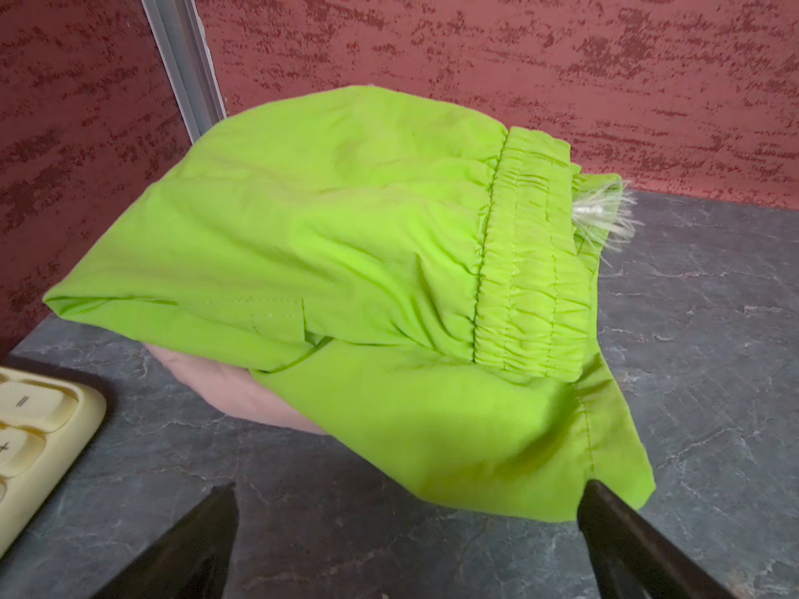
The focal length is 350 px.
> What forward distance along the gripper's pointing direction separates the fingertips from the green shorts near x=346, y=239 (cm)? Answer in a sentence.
Along the gripper's pointing direction, the green shorts near x=346, y=239 lies ahead of the fingertips by 9.1 centimetres.
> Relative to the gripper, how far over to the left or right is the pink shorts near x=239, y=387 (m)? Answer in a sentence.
The left/right displacement of the pink shorts near x=239, y=387 relative to the tool tip is 0.079 metres left.
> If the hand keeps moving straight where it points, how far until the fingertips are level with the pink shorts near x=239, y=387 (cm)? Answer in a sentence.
The forward distance from the fingertips along the tool axis to the pink shorts near x=239, y=387 is 7.1 centimetres.
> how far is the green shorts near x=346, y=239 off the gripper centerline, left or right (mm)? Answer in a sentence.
Lining my fingers up with the green shorts near x=346, y=239 takes a sideways move of 26 millimetres left.
